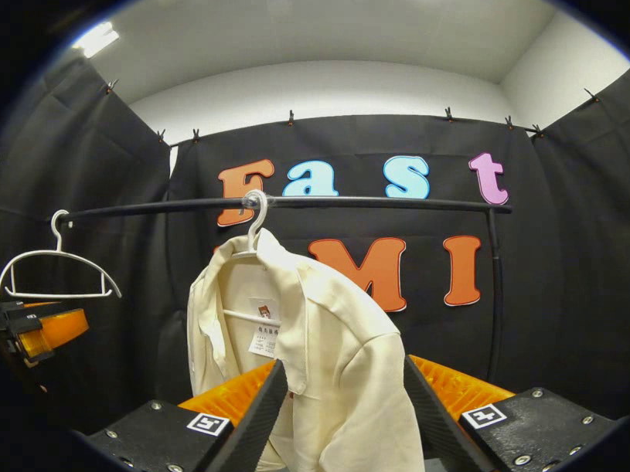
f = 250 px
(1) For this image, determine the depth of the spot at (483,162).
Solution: About 99.5 centimeters.
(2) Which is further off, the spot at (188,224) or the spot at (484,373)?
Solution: The spot at (188,224).
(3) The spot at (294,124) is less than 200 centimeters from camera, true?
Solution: Yes.
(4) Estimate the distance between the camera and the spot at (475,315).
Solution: About 84.4 centimeters.
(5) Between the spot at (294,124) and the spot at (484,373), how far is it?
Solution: About 174.6 centimeters.
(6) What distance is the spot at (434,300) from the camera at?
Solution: About 88.5 centimeters.
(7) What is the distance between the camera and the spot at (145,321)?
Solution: About 88.0 centimeters.
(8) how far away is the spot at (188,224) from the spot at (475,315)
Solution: About 145.6 centimeters.
